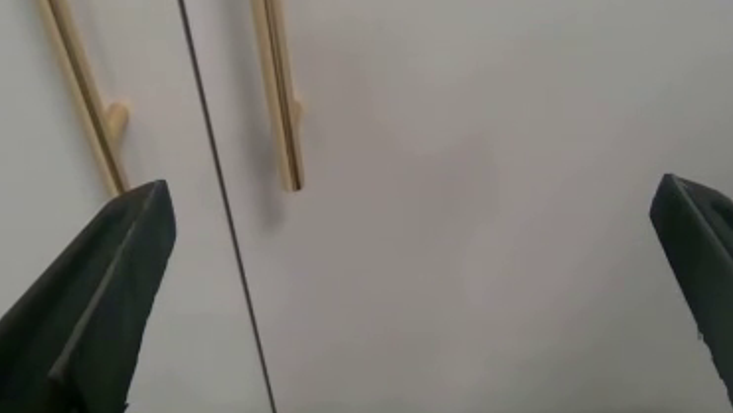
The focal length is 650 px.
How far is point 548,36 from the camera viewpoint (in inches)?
10.39

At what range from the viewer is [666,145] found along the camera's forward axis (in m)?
0.300

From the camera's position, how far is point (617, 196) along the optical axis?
32.0 cm

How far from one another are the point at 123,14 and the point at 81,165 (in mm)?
81

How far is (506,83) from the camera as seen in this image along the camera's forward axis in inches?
10.92

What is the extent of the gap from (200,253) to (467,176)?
145 mm

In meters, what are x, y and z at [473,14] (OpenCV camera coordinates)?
(0.043, -0.076, 0.257)

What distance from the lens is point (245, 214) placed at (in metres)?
0.322

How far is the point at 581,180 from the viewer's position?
1.026ft

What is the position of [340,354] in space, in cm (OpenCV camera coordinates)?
(-1.6, 9.3, 39.8)

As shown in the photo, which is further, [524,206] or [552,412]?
[552,412]

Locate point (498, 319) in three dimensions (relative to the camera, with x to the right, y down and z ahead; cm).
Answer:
(7.9, 6.7, 37.9)

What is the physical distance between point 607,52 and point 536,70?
1.18 inches

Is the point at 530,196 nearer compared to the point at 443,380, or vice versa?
the point at 530,196

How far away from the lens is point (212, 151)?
11.71 inches

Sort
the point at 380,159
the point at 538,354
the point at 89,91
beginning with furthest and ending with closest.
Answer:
the point at 538,354 > the point at 380,159 > the point at 89,91

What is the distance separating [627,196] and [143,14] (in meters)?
0.239

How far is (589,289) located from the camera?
0.363m

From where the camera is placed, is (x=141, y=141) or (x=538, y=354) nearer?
(x=141, y=141)

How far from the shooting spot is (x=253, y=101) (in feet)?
0.921

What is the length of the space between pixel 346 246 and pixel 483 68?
0.119m

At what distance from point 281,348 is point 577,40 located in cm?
24.4

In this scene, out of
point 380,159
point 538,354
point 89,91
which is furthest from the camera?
point 538,354
